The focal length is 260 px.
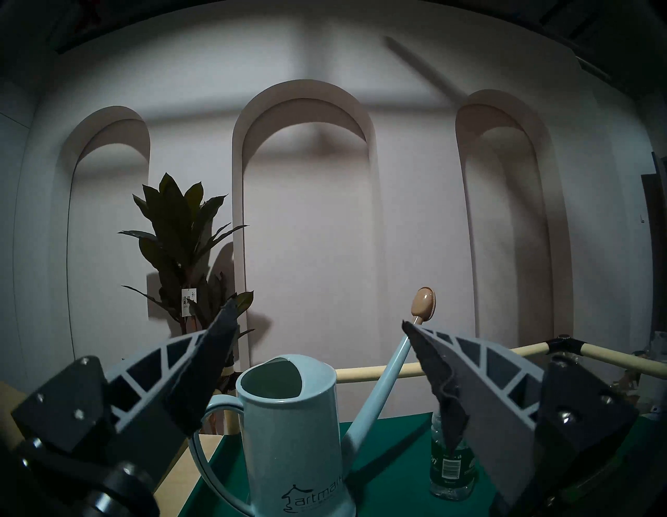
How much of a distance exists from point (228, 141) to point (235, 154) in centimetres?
8.0

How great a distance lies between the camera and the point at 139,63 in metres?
1.332

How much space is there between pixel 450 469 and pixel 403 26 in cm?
218.7

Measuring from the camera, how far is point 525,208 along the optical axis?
161.3 cm

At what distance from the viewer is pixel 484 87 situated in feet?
4.761

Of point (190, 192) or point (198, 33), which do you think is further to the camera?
point (198, 33)

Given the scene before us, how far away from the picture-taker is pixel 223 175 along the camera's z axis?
1.321 m

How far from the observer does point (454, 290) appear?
136.5 centimetres

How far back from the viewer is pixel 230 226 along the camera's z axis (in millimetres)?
1317

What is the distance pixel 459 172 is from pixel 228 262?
4.532ft

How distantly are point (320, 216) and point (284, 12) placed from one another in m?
1.389

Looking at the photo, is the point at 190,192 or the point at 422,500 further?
the point at 190,192

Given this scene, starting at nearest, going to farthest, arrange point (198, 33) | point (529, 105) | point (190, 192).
point (190, 192), point (198, 33), point (529, 105)

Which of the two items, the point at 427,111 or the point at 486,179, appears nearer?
the point at 427,111

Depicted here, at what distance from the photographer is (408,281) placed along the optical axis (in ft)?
4.446

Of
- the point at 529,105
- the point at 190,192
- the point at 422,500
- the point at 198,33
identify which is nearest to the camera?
the point at 422,500

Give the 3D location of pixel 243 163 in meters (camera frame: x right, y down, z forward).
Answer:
(-0.520, -0.577, 1.532)

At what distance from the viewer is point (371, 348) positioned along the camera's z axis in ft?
4.904

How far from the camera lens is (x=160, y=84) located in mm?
1330

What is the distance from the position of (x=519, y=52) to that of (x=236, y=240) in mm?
2475

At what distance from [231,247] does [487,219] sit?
1.599 metres

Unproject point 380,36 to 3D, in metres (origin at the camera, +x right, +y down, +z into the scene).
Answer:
(0.339, -1.418, 1.428)

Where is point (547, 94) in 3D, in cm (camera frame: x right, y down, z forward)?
(164.5, -121.3, 149.0)
